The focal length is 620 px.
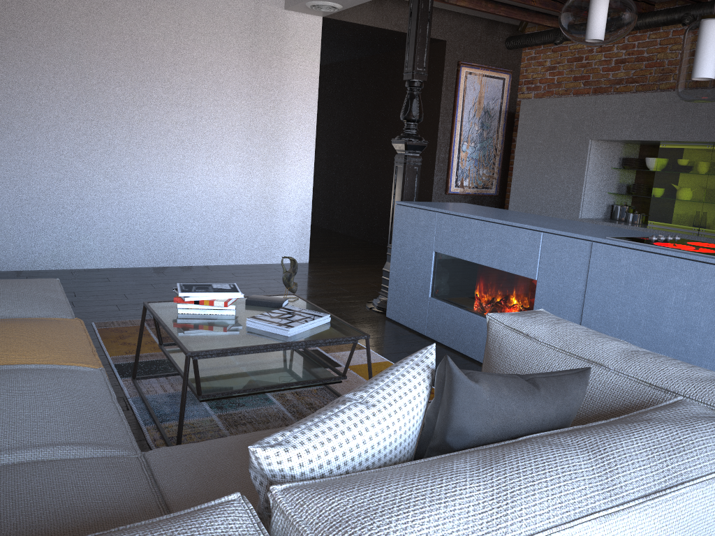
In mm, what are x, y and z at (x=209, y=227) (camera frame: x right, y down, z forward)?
(-1398, -423, 5832)

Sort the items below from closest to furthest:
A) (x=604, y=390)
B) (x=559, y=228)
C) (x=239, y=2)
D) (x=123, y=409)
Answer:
(x=604, y=390) < (x=123, y=409) < (x=559, y=228) < (x=239, y=2)

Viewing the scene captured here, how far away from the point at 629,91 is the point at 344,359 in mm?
4392

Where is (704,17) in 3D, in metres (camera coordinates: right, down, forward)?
(1.42, -1.04, 2.53)

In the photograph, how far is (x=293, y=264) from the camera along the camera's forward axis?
3031 mm

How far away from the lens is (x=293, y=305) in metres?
2.97

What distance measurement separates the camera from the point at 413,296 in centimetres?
413

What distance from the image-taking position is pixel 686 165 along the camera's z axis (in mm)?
5199

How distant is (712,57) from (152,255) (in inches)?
181

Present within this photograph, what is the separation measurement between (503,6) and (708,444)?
19.4 feet

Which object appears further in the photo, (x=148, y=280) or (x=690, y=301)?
(x=148, y=280)

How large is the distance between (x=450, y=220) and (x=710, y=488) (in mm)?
2780

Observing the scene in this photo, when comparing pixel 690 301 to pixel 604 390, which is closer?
pixel 604 390

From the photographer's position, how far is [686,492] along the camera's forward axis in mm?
1038

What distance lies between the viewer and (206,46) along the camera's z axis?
550 centimetres

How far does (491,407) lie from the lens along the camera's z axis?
1.17 metres

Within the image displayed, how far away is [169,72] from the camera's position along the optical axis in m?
5.39

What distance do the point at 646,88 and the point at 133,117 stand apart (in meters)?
4.73

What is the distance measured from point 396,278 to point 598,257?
1679mm

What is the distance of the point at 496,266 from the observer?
3.42 meters

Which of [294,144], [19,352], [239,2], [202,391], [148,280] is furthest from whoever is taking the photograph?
[294,144]

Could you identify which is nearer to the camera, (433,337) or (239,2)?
(433,337)

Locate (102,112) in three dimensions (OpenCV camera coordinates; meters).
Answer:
(-2.14, -1.34, 5.19)
